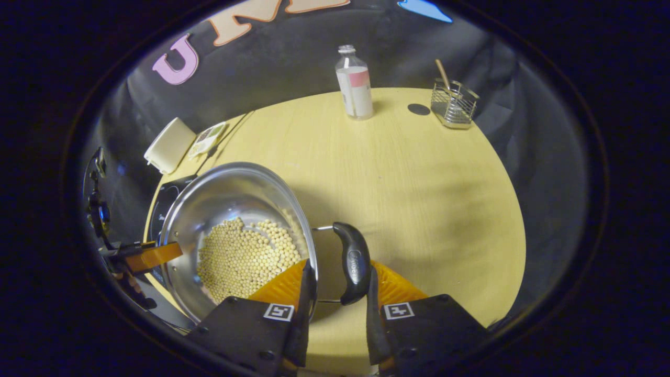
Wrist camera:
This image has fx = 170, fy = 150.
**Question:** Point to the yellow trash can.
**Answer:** Not in frame.

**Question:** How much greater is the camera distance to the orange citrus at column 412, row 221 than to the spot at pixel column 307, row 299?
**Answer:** No orange citrus in this image.

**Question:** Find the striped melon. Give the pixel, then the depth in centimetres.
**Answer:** Striped melon not visible.

